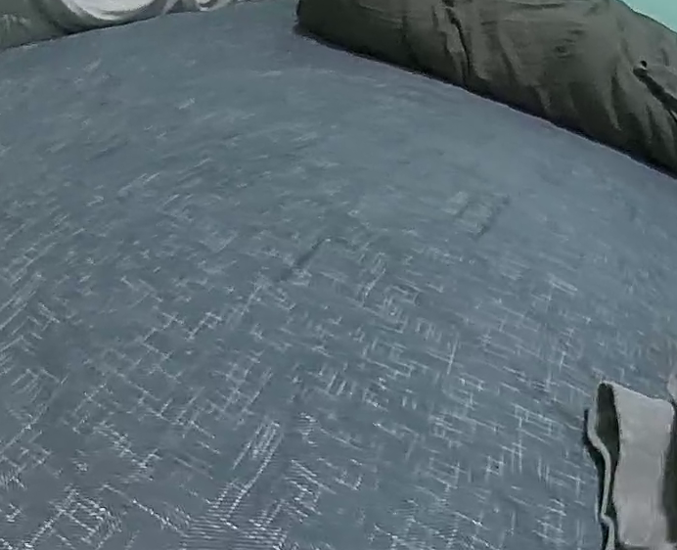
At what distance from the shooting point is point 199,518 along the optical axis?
0.18m

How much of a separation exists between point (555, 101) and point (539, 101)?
19 mm

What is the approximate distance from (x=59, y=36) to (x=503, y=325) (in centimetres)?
65.3

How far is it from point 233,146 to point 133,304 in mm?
213

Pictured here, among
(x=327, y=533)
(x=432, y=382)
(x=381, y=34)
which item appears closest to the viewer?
(x=327, y=533)

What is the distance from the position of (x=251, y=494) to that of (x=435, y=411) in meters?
0.09

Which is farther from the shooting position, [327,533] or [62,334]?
[62,334]

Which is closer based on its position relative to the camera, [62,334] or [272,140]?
[62,334]

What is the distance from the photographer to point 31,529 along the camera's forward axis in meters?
0.16

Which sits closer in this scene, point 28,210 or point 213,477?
point 213,477

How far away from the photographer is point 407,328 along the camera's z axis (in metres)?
0.29

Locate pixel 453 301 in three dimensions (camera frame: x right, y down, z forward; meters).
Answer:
(0.062, 0.014, 0.324)

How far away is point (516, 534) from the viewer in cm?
19.6

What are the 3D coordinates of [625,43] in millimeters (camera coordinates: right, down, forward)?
(332, -314, 664)

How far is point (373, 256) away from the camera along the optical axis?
1.142 feet

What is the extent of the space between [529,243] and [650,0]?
794 millimetres

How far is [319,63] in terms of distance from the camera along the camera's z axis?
0.71m

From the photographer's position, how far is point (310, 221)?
368 mm

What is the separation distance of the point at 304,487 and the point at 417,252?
194mm

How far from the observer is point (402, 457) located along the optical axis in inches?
8.65

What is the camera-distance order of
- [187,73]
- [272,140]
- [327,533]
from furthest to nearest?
[187,73] → [272,140] → [327,533]

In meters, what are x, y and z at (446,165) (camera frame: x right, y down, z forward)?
(0.088, -0.095, 0.505)

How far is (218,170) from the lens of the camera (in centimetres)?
40.5
